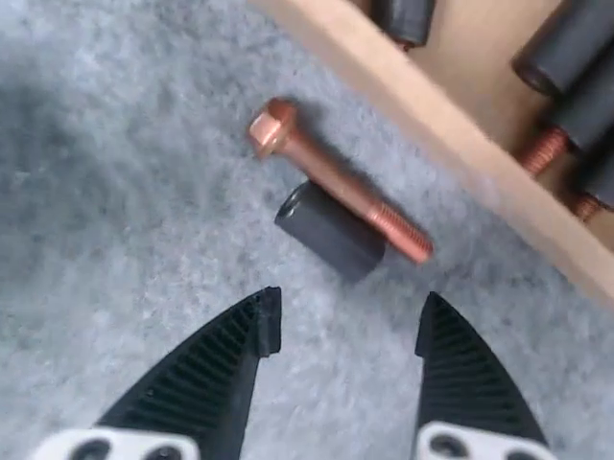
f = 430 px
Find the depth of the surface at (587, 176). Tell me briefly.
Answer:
From the lens, the surface at (587, 176) is about 5.5 in away.
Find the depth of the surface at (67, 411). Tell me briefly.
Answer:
From the lens, the surface at (67, 411) is about 6.8 in away.
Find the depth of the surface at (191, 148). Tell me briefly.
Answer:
From the lens, the surface at (191, 148) is about 5.6 in away.
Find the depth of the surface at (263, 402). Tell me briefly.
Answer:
From the lens, the surface at (263, 402) is about 6.9 in away.
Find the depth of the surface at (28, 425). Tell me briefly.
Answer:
From the lens, the surface at (28, 425) is about 6.8 in away.
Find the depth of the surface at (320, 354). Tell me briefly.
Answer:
From the lens, the surface at (320, 354) is about 6.7 in away.
